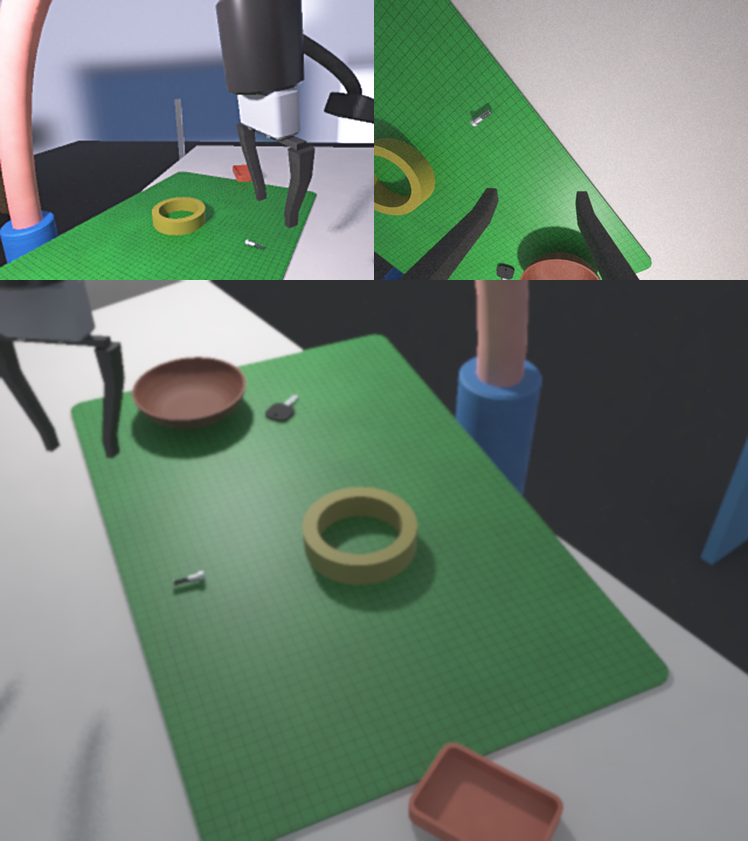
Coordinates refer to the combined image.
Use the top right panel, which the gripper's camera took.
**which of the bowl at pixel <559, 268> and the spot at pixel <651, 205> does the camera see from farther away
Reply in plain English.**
For the bowl at pixel <559, 268> versus the spot at pixel <651, 205>, the deeper object is the bowl at pixel <559, 268>.

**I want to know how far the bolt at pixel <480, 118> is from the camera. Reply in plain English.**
The bolt at pixel <480, 118> has a depth from the camera of 208 millimeters.

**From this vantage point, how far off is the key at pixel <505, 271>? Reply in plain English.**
The range from the camera to the key at pixel <505, 271> is 297 millimeters.

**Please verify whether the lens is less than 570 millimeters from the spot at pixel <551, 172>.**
yes

